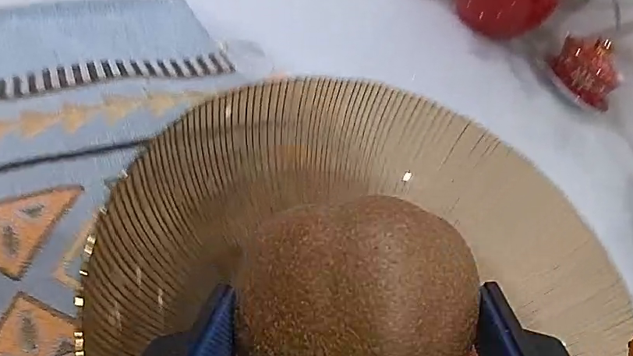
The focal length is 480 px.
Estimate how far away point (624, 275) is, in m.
0.414
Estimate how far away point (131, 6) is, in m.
0.352
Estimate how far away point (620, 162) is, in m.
0.587
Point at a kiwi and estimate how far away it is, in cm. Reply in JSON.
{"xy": [355, 306], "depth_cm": 8.7}
